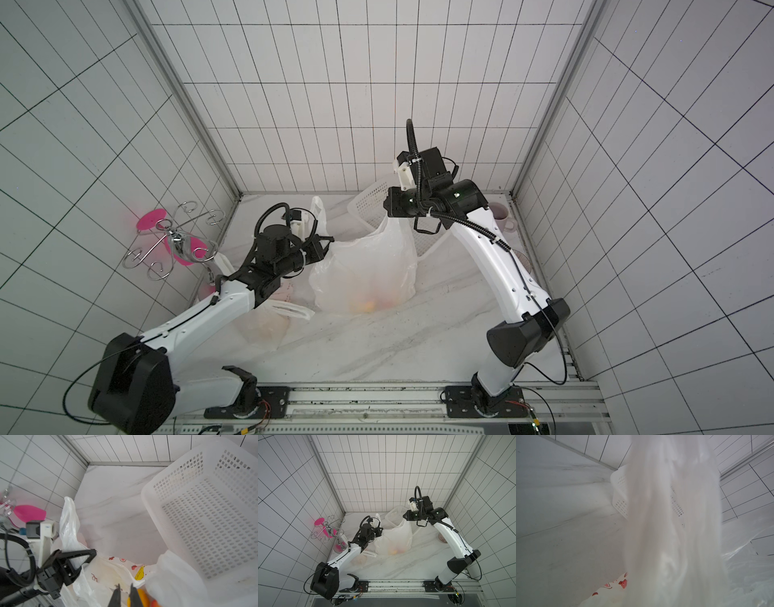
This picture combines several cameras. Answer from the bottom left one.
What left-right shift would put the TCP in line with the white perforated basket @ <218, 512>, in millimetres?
right by 292
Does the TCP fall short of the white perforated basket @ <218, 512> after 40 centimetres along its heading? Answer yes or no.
no
